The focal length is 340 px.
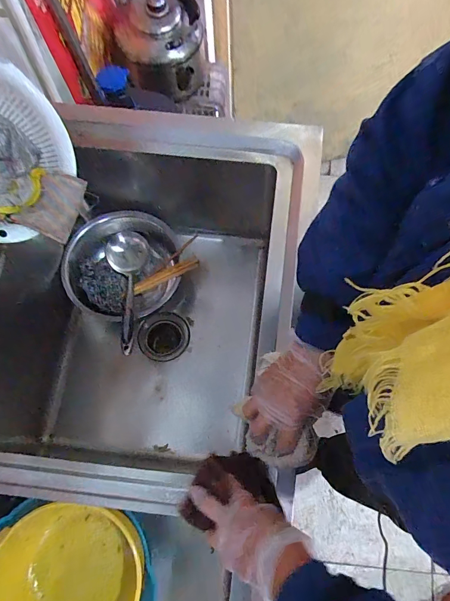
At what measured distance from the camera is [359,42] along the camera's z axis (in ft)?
3.475

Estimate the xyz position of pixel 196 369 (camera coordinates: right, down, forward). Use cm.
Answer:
(-5.5, 15.3, 69.4)

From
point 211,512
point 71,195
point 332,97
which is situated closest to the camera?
point 211,512

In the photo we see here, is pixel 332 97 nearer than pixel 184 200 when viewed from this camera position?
No

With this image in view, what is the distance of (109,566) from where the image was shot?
0.467 meters

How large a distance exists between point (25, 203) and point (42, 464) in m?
0.382

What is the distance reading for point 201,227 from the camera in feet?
2.571

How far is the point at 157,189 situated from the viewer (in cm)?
70.3

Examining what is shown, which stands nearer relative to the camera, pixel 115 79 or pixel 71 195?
pixel 71 195

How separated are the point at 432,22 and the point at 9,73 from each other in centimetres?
108.1

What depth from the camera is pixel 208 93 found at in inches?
46.02

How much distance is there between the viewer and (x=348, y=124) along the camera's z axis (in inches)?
48.27

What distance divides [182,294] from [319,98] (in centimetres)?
80.1

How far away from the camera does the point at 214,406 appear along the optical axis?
0.659 m

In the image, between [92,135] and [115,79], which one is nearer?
[92,135]

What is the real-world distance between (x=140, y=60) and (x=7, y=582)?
1.138m

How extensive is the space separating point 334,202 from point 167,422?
494 mm

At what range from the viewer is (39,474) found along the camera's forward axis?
1.411ft

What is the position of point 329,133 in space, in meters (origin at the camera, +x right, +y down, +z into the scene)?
(0.359, -0.528, 1.241)

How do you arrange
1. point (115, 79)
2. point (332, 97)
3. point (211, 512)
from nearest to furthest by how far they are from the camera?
point (211, 512)
point (115, 79)
point (332, 97)

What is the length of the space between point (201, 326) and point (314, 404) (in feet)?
1.366

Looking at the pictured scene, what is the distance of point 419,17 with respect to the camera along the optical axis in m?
1.027

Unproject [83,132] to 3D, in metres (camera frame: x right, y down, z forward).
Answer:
(-0.225, -0.257, 0.633)
